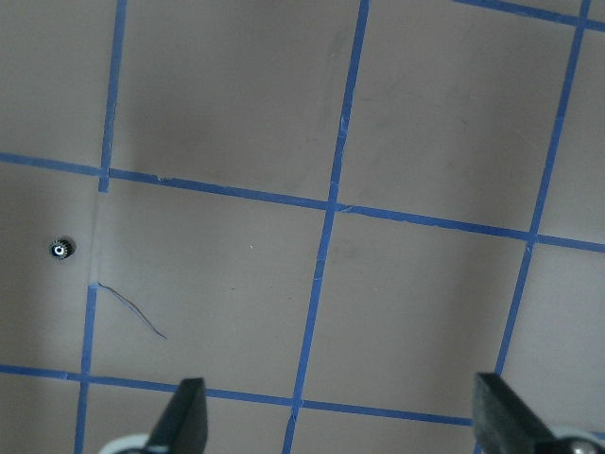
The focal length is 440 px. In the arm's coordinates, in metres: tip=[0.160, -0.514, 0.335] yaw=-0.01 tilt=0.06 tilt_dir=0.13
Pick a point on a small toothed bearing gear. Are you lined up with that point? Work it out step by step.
Small toothed bearing gear: at (61, 248)
Going straight down, the gripper lands at: (297, 248)
Error right in the image ≈ -0.252 m
Error up in the image ≈ 0.008 m
Image right, in the arm's axes = (cos(yaw), sin(yaw)) = (cos(-0.01), sin(-0.01)) = (1.000, -0.010)
Image up, in the arm's axes = (-sin(yaw), cos(yaw)) = (0.010, 1.000)
Move = error right × image right + error up × image up = -0.252 × (1.000, -0.010) + 0.008 × (0.010, 1.000) = (-0.252, 0.011) m
Goal = tip + move = (0.160, -0.514) + (-0.252, 0.011) = (-0.092, -0.503) m
Distance to move = √((-0.252)² + 0.011²) = 0.252 m
Lined up (within 0.02 m)? 0.252 ≥ 0.02, so no
